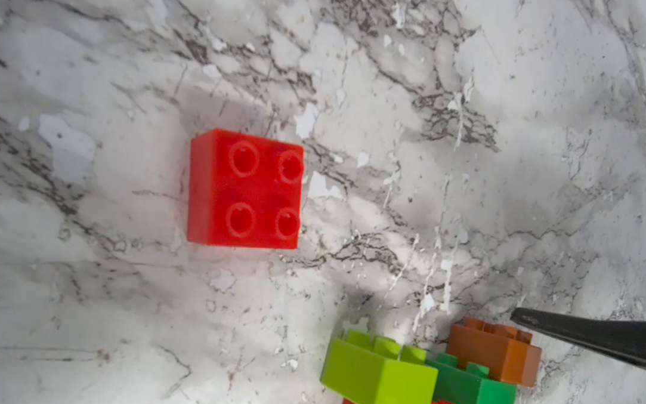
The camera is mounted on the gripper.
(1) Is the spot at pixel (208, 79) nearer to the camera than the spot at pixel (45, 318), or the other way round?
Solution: spot at pixel (45, 318)
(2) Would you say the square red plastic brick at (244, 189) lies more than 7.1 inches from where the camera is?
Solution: no
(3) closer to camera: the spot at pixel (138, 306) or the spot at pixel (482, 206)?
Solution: spot at pixel (138, 306)
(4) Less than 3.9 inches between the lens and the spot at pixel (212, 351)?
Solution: no
